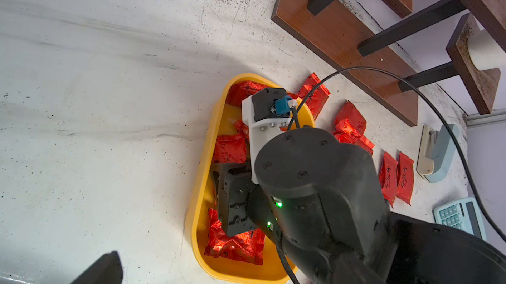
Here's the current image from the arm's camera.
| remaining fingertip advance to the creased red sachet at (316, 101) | 35.6 centimeters. |
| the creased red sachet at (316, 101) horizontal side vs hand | Right. |
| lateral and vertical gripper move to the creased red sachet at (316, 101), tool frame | 15.8 centimeters right and 6.5 centimeters down. |
